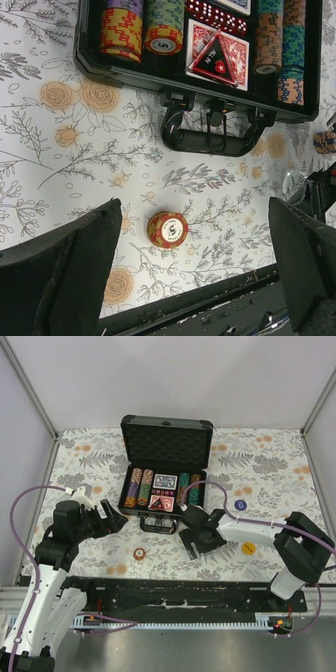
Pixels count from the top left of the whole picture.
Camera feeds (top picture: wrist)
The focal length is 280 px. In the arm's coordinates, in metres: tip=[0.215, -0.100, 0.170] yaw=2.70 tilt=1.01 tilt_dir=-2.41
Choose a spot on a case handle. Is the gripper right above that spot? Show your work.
Case handle: pixel (211, 141)
Going straight down, the gripper lands at: (114, 191)
Error right in the picture ≈ 0.106 m
Error up in the picture ≈ 0.058 m
Picture right, in the arm's axes = (cos(yaw), sin(yaw)) = (cos(2.70), sin(2.70)) = (-0.904, 0.427)
Picture up, in the arm's axes = (-sin(yaw), cos(yaw)) = (-0.427, -0.904)
Move = error right · picture right + error up · picture up = 0.106 · (-0.904, 0.427) + 0.058 · (-0.427, -0.904) = (-0.121, -0.007) m
New position = tip + move = (0.215, -0.100) + (-0.121, -0.007) = (0.094, -0.107) m
Distance to move = √((-0.121)² + (-0.007)²) = 0.121 m
Lined up (within 0.02 m)? 0.121 ≥ 0.02, so no
